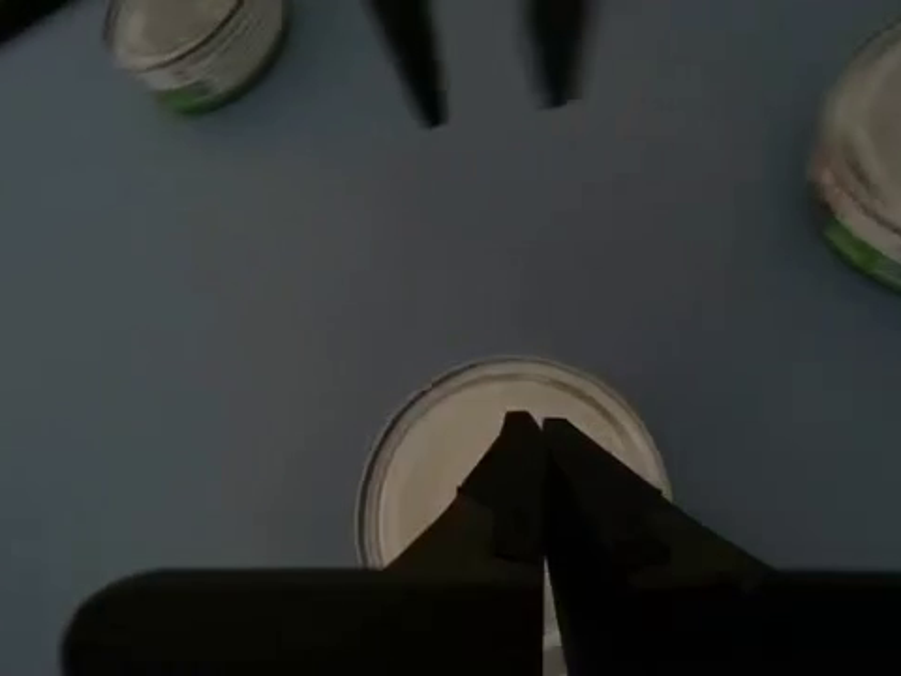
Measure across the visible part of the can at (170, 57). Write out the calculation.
Actual span ≈ 7.4 cm
Edge pixels: (115, 57), (274, 57)
Span in pixels = 274 - 115 = 159 px
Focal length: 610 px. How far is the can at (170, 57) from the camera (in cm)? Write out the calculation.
Distance from the camera = focal length · actual span / span in pixels = 610 · 7.4 / 159 = 28.4 cm
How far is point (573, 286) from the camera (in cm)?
21.3
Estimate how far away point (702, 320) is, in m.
0.196
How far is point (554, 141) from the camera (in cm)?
23.6
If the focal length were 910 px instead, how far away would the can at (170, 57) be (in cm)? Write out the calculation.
Distance from the camera = focal length · actual span / span in pixels = 910 · 7.4 / 159 = 42.4 cm
